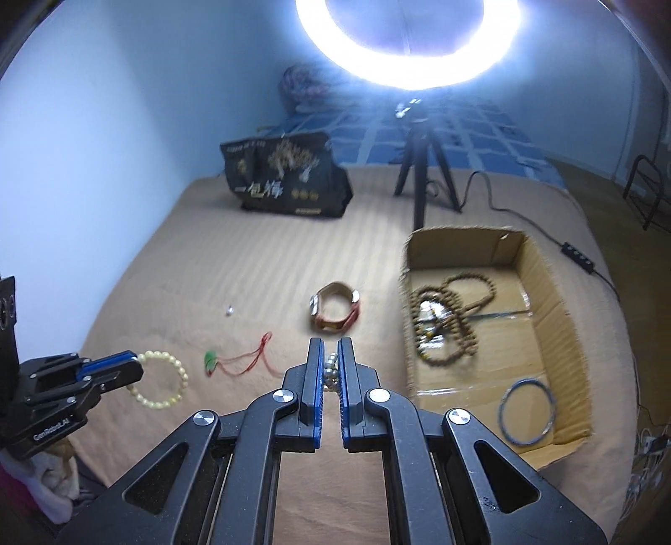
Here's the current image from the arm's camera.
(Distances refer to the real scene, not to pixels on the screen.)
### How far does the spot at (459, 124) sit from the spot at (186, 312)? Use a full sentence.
The spot at (459, 124) lies at a distance from the spot at (186, 312) of about 95.0 centimeters.

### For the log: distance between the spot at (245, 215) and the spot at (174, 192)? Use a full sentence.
As the crow flies, the spot at (245, 215) to the spot at (174, 192) is 29.6 centimeters.

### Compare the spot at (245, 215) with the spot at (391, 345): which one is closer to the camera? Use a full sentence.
The nearer to the camera, of the spot at (245, 215) and the spot at (391, 345), is the spot at (391, 345).

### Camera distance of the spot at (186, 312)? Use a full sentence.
The distance between the camera and the spot at (186, 312) comes out to 35.5 centimeters.

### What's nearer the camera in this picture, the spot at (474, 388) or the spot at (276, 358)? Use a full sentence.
In the depth comparison of the spot at (474, 388) and the spot at (276, 358), the closer one is the spot at (474, 388).

